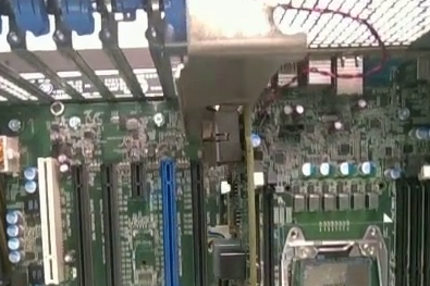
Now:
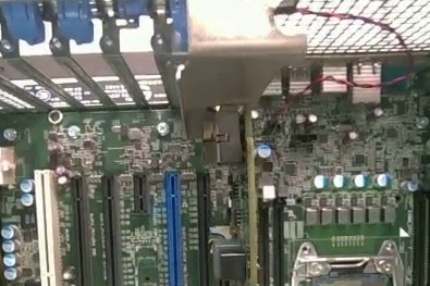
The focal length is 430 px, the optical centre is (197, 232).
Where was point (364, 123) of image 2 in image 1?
[349, 114]
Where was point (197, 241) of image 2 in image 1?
[191, 226]
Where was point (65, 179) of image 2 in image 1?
[67, 168]
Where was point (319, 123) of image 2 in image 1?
[306, 114]
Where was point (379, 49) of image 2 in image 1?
[360, 43]
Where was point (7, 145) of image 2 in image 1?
[11, 135]
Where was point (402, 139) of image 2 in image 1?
[385, 130]
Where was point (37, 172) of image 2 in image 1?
[40, 160]
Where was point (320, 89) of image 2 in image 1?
[306, 81]
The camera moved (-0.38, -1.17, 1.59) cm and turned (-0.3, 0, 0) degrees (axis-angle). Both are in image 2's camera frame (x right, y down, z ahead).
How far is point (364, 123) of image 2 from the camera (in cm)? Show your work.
In image 1: (349, 114)
Lens distortion: small
Without the rotation = (349, 114) rotated by (0.3, 0, 0) degrees = (349, 112)
Parallax in x = 349 - 364 = -15 px
Pixels from centre = 349 - 197 = 152 px
Depth = (focal length * move right - pixels from centre * move ahead) / parallax = (430 * (-0.38) - 152 * 1.59) / (-15) = (-163.4 - 241.68) / (-15) = -405.08 / (-15) = 27.0 cm
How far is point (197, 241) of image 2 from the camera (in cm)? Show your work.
In image 1: (191, 226)
Lens distortion: small
Without the rotation = (191, 226) rotated by (0.3, 0, 0) degrees = (191, 224)
Parallax in y = 224 - 241 = -17 px
Pixels from centre = 224 - 232 = -8 px
Depth = (focal length * move down - pixels from centre * move ahead) / parallax = (430 * (-1.17) - (-8) * 1.59) / (-17) = (-503.1 - (-12.72)) / (-17) = -490.38 / (-17) = 28.8 cm
